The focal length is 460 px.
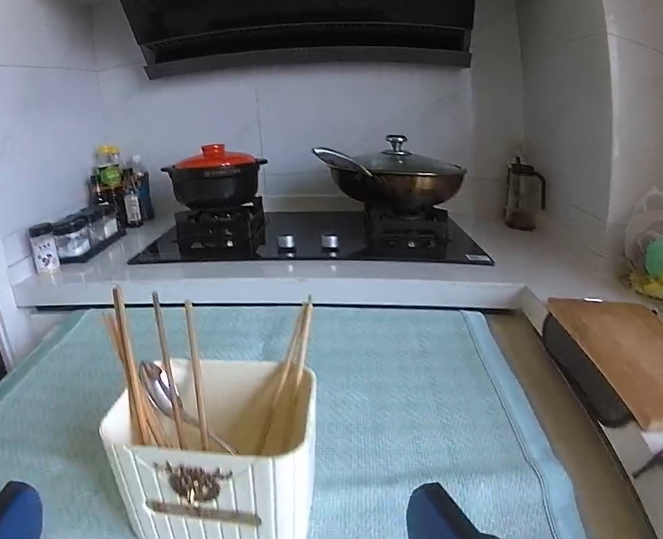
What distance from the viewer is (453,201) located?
4.390 ft

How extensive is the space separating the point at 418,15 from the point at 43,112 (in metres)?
0.97

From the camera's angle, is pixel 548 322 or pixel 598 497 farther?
pixel 548 322

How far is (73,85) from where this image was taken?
1073mm

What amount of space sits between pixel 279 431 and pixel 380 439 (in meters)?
0.15

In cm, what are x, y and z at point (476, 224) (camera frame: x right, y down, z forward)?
(39.8, -13.0, 120.7)

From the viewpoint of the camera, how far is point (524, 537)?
35.2cm

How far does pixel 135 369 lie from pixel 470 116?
3.953 ft

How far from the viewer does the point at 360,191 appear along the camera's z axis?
98.0 centimetres

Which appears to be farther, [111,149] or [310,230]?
[111,149]

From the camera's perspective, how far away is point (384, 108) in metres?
1.26

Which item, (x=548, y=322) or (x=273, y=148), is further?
(x=273, y=148)

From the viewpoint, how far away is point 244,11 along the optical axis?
3.353 ft

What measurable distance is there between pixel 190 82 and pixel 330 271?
2.589ft

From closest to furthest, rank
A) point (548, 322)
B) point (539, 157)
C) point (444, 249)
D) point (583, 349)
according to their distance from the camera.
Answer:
1. point (583, 349)
2. point (548, 322)
3. point (444, 249)
4. point (539, 157)

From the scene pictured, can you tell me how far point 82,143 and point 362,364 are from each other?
1.01m

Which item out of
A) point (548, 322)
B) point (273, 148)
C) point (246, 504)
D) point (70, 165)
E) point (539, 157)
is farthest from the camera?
point (273, 148)

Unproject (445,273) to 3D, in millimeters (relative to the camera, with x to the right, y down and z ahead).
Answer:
(213, 2, 835)

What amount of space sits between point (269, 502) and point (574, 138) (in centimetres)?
103.8

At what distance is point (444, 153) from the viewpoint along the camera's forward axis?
1296 millimetres

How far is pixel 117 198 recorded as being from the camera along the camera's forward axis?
119.6 cm

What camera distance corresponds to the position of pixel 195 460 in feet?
0.94

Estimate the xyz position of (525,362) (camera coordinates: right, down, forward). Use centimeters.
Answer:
(30.5, 12.7, 65.3)
